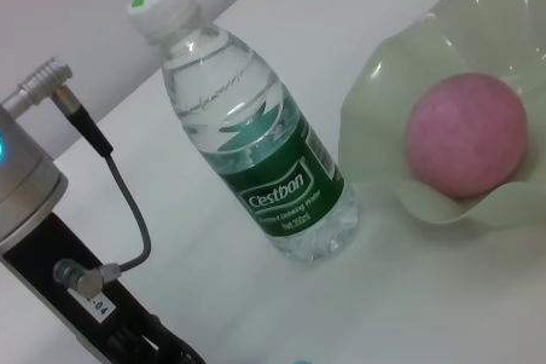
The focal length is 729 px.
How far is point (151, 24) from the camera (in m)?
0.354
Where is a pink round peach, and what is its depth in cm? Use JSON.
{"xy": [467, 132], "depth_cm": 37.0}
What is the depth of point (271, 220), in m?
0.415
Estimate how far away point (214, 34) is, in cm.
37.0
